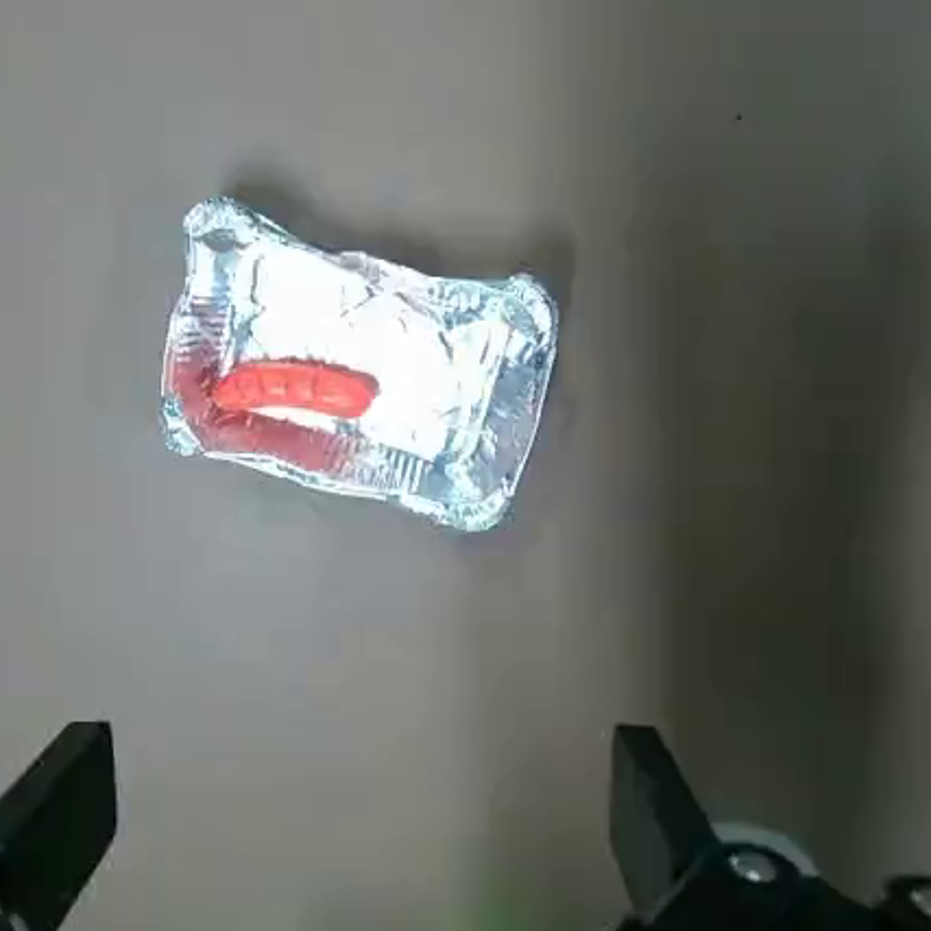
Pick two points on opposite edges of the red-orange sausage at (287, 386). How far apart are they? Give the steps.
Real span ~ 10.1 cm
Endpoints: (217, 382), (376, 392)
Span in the image = sqrt((376 - 217)**2 + (392 - 382)**2) = 159 px
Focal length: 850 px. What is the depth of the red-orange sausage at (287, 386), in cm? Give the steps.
Depth = focal length * real span / span in the image = 850 * 10.1 / 159 = 54.0 cm
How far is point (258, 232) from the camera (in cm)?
47.9
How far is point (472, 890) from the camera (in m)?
0.64
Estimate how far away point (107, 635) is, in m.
0.60
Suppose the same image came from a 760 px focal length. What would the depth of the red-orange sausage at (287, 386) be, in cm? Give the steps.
Depth = focal length * real span / span in the image = 760 * 10.1 / 159 = 48.3 cm
